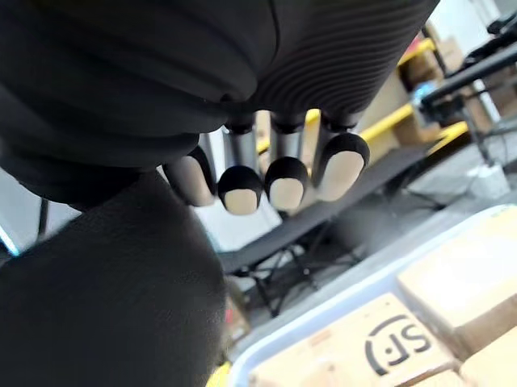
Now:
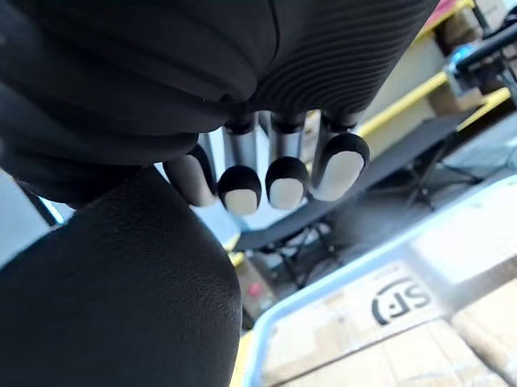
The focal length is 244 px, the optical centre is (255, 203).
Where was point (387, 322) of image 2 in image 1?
[385, 371]
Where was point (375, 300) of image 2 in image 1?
[368, 343]
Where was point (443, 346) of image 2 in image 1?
out of view
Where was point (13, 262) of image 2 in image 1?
on the gripper
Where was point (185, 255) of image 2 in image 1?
on the gripper
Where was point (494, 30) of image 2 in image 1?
[454, 71]
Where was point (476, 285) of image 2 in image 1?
[480, 329]
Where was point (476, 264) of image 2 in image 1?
[475, 304]
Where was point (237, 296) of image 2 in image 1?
on the gripper
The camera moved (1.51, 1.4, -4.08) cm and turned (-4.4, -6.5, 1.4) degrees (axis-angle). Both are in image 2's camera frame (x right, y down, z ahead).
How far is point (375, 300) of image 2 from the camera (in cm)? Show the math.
Same point in image 1: (368, 343)
Lens distortion: small
With the camera's turn undone = (368, 343) rotated by (4.4, 6.5, -1.4) degrees = (401, 324)
Shift in x = 401 - 375 = 26 px
Pixels from centre = 401 - 255 = 146 px
Depth = (focal length * move right - pixels from centre * move ahead) / shift = (244 * 1.51 - 146 * (-4.08)) / 26 = (368.44 - (-595.68)) / 26 = 964.12 / 26 = 37.1 cm
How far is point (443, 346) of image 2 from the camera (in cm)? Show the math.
Same point in image 1: out of view, so can't triangulate
Depth by eye ≈ 23.2 cm
